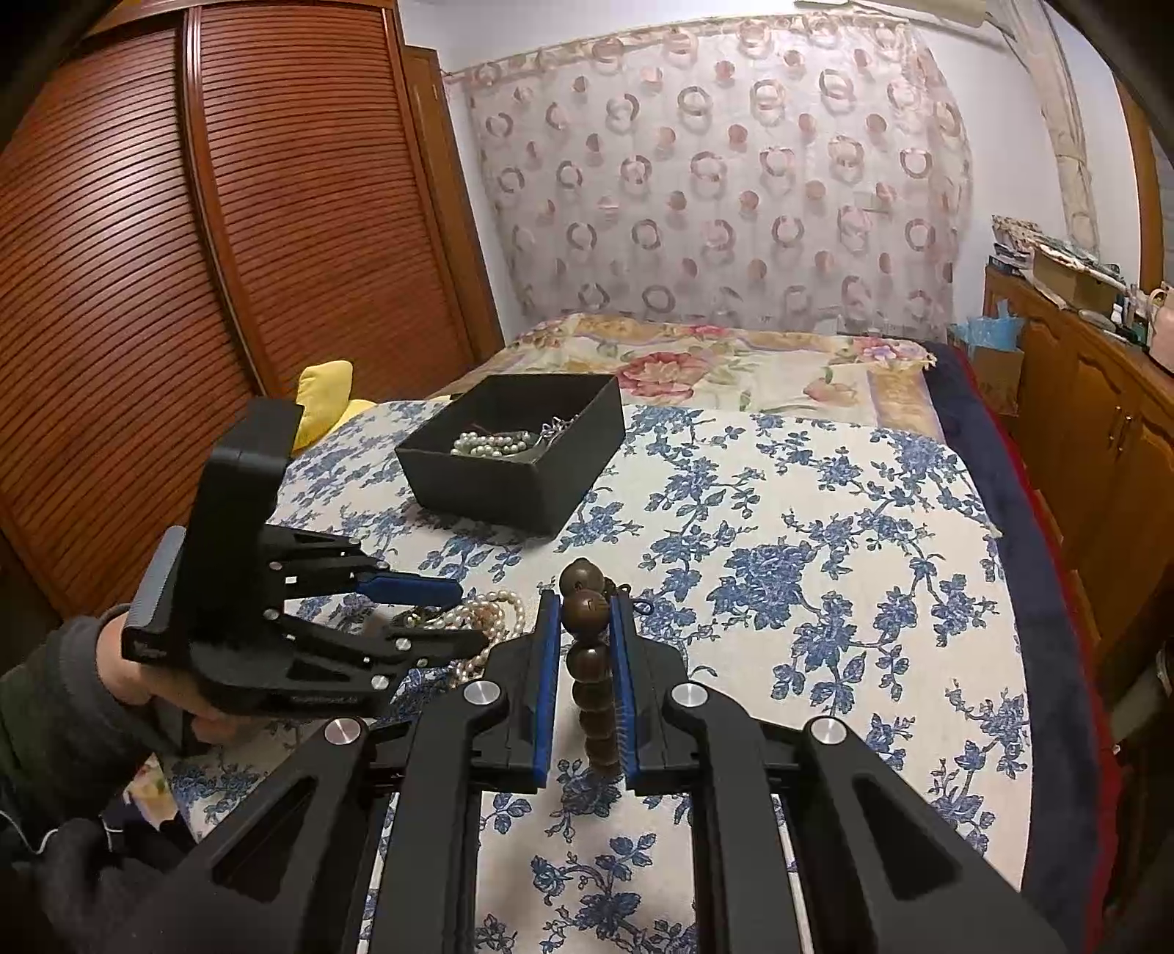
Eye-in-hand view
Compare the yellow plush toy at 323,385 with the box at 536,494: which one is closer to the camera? box
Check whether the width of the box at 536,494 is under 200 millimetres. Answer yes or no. Yes
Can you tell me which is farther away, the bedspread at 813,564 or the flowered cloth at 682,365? flowered cloth
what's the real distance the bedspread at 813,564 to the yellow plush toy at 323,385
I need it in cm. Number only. 77.6
